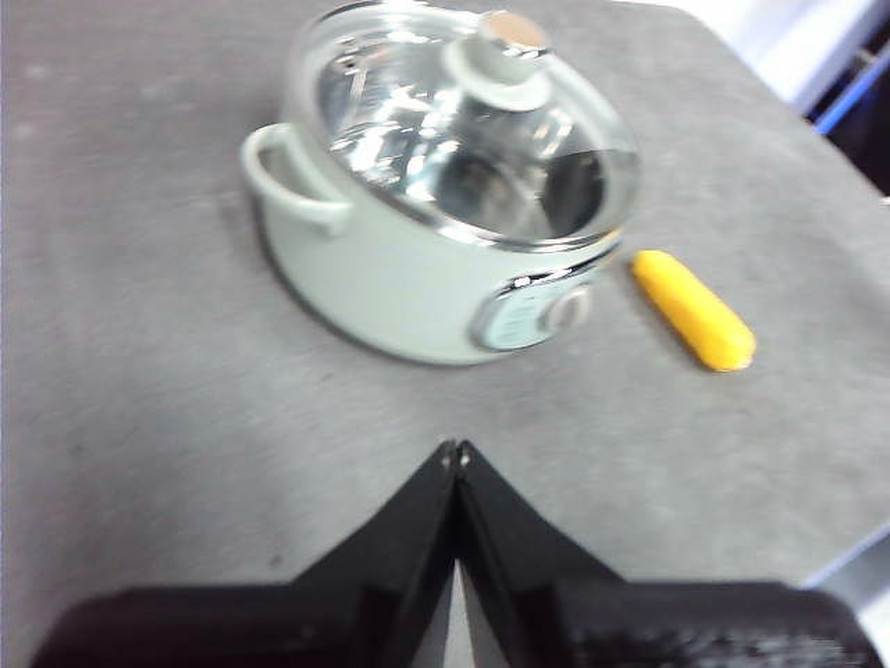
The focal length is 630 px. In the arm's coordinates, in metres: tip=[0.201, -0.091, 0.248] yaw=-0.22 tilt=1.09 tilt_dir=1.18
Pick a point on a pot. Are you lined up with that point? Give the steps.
Pot: at (405, 266)
Spot straight below the gripper: below the picture
Error right in the picture ≈ 0.012 m
Error up in the picture ≈ 0.197 m
Picture right, in the arm's axes = (cos(yaw), sin(yaw)) = (cos(-0.22), sin(-0.22)) = (0.976, -0.218)
Picture up, in the arm's axes = (-sin(yaw), cos(yaw)) = (0.218, 0.976)
Move = error right × picture right + error up × picture up = 0.012 × (0.976, -0.218) + 0.197 × (0.218, 0.976) = (0.055, 0.190) m
Goal = tip + move = (0.201, -0.091) + (0.055, 0.190) = (0.256, 0.099) m
Distance to move = √(0.055² + 0.190²) = 0.198 m
Lined up (within 0.02 m)? 0.198 ≥ 0.02, so no
